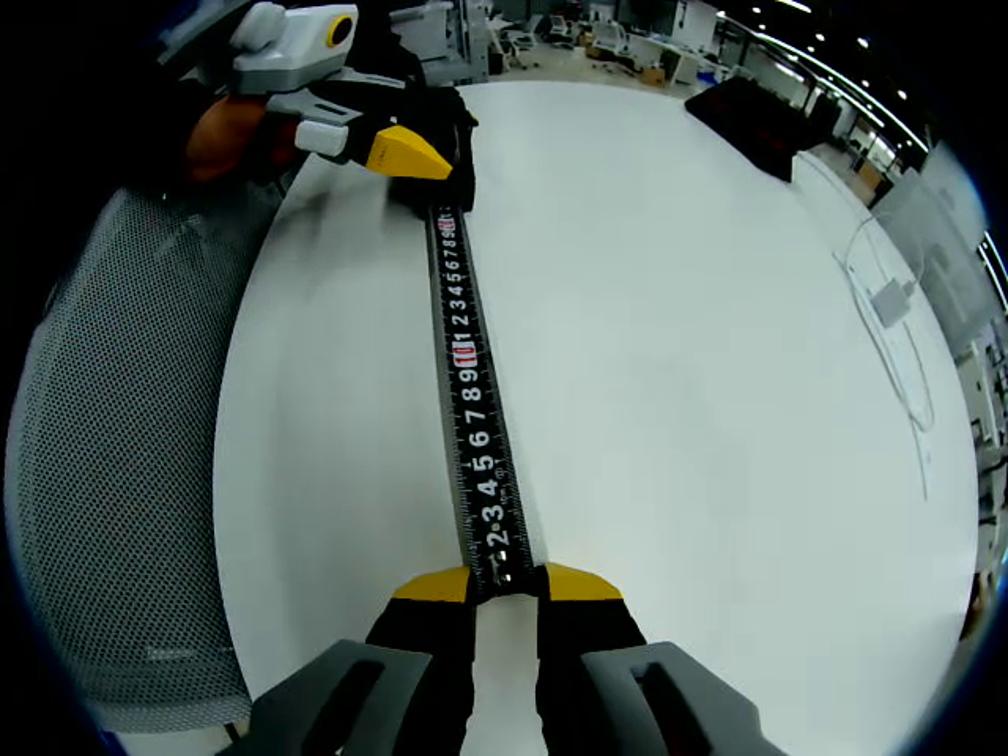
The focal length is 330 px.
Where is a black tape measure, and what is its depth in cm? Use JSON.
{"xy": [489, 503], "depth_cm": 11.3}
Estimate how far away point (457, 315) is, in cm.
14.4
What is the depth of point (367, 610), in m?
0.118
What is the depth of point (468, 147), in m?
0.173
